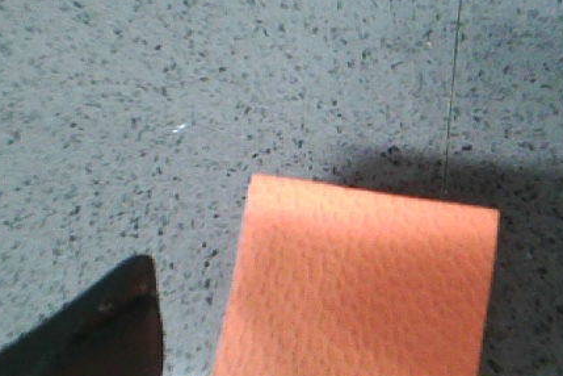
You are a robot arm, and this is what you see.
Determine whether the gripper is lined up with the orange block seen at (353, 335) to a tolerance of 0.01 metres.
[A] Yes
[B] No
B

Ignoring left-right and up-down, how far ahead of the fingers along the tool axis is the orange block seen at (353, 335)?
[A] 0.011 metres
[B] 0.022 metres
B

